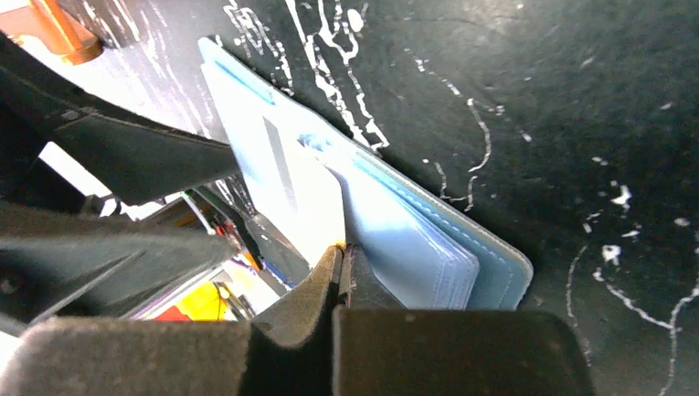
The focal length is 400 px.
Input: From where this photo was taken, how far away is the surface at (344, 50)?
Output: It's 0.102 metres away.
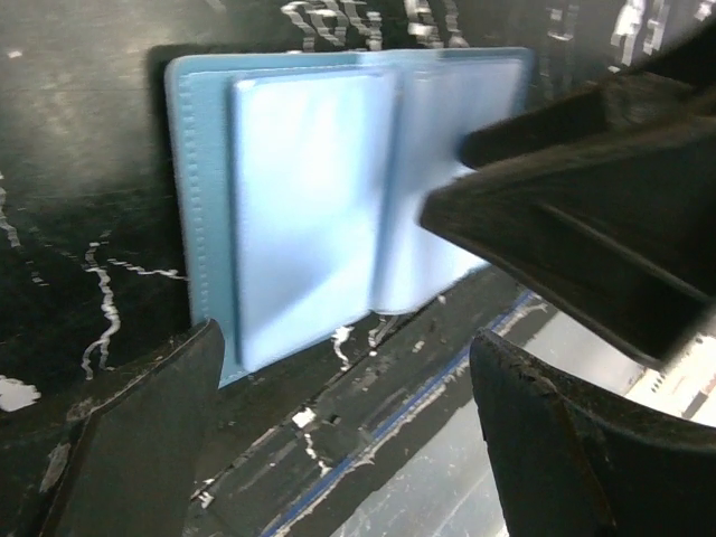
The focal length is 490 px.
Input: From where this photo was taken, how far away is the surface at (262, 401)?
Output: It's 0.196 metres away.
